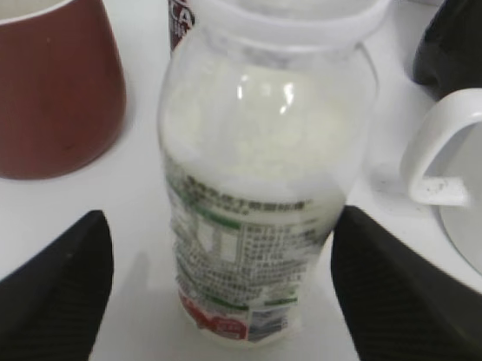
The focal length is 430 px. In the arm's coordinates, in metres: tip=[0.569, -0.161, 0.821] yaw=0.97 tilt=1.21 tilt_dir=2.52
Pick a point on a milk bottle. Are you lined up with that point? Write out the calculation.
Milk bottle: pixel (262, 180)
Spot straight below the gripper: (225, 244)
Offset right in the picture ≈ 0.006 m
Offset up in the picture ≈ -0.008 m (as if seen from straight overhead; perspective puts the point's pixel above the landing spot)
Picture right, in the arm's axes = (cos(yaw), sin(yaw)) = (cos(0.97), sin(0.97)) = (0.565, 0.825)
Picture up, in the arm's axes = (-sin(yaw), cos(yaw)) = (-0.825, 0.565)
Move = offset right × picture right + offset up × picture up = 0.006 × (0.565, 0.825) + (-0.008) × (-0.825, 0.565) = (0.010, 0.000) m
New position = tip + move = (0.569, -0.161) + (0.010, 0.000) = (0.579, -0.161) m
Length of the move = √(0.010² + 0.000²) = 0.010 m
Lined up (within 0.02 m)? 0.010 < 0.02, so yes
